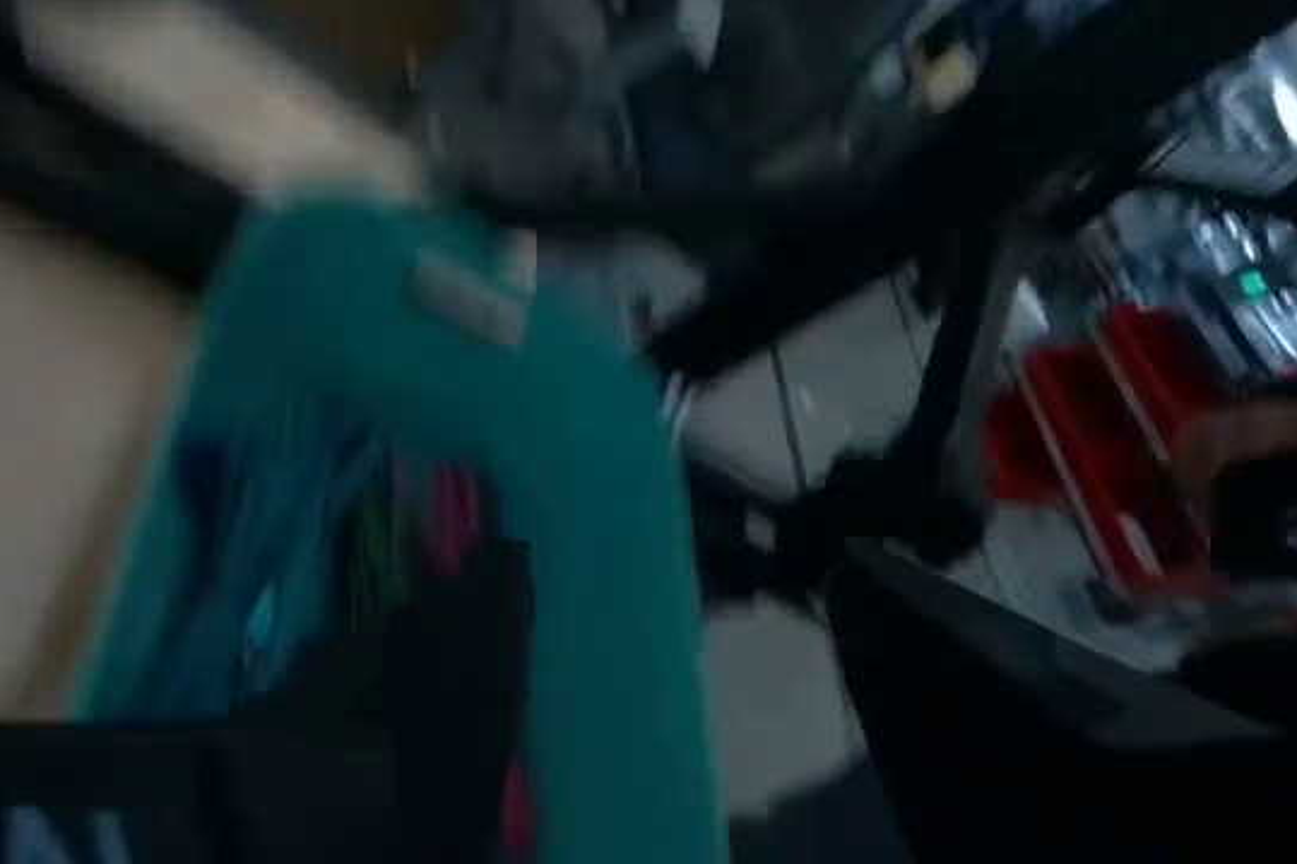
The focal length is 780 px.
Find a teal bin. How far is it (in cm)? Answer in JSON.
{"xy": [513, 393], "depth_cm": 34.8}
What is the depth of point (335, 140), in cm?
40.3
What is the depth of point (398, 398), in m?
0.35
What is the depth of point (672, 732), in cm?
25.4
